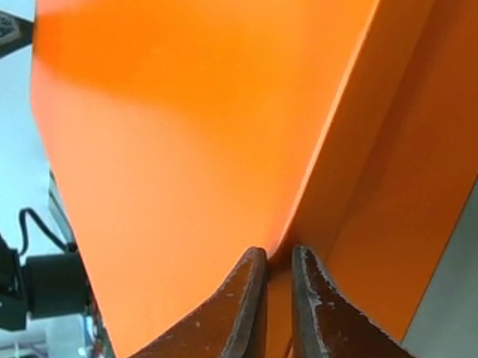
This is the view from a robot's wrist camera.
Compute the depth of the lid at (205,41) in camera coordinates.
=> 18 centimetres.
Can you see if the lid at (205,41) is left of the fingertips? Write 1 for yes and 0 for no.
=> 1
